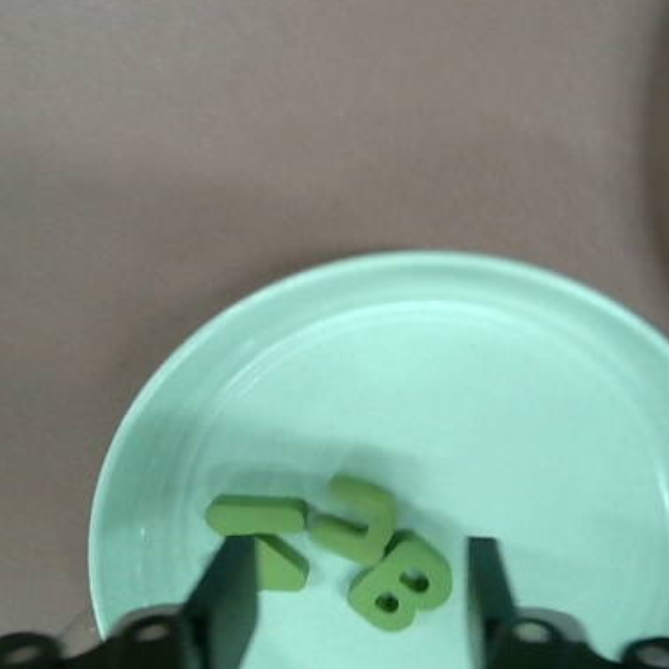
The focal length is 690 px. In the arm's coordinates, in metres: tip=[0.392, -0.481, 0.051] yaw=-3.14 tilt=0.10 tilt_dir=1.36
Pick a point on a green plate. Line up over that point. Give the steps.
Green plate: pixel (522, 413)
Spot straight below the gripper: (371, 512)
Error right in the image ≈ 0.046 m
Error up in the image ≈ 0.030 m
Image right, in the arm's axes = (cos(yaw), sin(yaw)) = (cos(-3.14), sin(-3.14)) = (-1.000, -0.002)
Image up, in the arm's axes = (-sin(yaw), cos(yaw)) = (0.002, -1.000)
Move = error right × image right + error up × image up = 0.046 × (-1.000, -0.002) + 0.030 × (0.002, -1.000) = (-0.046, -0.030) m
New position = tip + move = (0.392, -0.481) + (-0.046, -0.030) = (0.346, -0.511) m
Distance to move = √((-0.046)² + (-0.030)²) = 0.055 m
Already lined up (within 0.02 m)? 0.055 ≥ 0.02, so no
